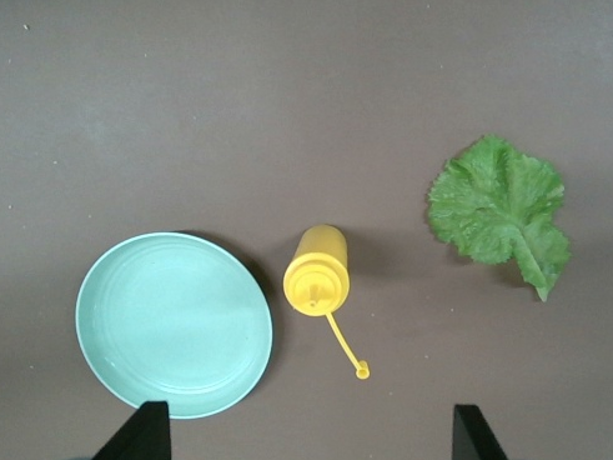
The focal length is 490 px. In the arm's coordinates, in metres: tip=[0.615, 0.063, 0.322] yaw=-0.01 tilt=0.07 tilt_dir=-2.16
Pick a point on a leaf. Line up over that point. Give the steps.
Leaf: at (496, 196)
Going straight down, the gripper lands at: (340, 278)
Offset right in the picture: about 0.144 m
Offset up in the picture: about 0.044 m
Picture right, in the arm's axes = (cos(yaw), sin(yaw)) = (cos(-0.01), sin(-0.01)) = (1.000, -0.010)
Picture up, in the arm's axes = (-sin(yaw), cos(yaw)) = (0.010, 1.000)
Move = offset right * picture right + offset up * picture up = 0.144 * (1.000, -0.010) + 0.044 * (0.010, 1.000) = (0.144, 0.043) m
Target = tip + move = (0.615, 0.063) + (0.144, 0.043) = (0.759, 0.106) m
Distance to move = sqrt(0.144^2 + 0.043^2) = 0.150 m
Lined up before moving (within 0.02 m)? 0.150 >= 0.02, so no
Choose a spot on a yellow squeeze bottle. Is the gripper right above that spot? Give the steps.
Yellow squeeze bottle: at (315, 278)
Going straight down, the gripper lands at: (340, 278)
Offset right in the picture: about -0.017 m
Offset up in the picture: about 0.003 m
Picture right, in the arm's axes = (cos(yaw), sin(yaw)) = (cos(-0.01), sin(-0.01)) = (1.000, -0.010)
Picture up, in the arm's axes = (-sin(yaw), cos(yaw)) = (0.010, 1.000)
Move = offset right * picture right + offset up * picture up = -0.017 * (1.000, -0.010) + 0.003 * (0.010, 1.000) = (-0.017, 0.003) m
Target = tip + move = (0.615, 0.063) + (-0.017, 0.003) = (0.598, 0.066) m
Distance to move = sqrt((-0.017)^2 + 0.003^2) = 0.017 m
Lined up (within 0.02 m)? 0.017 < 0.02, so yes
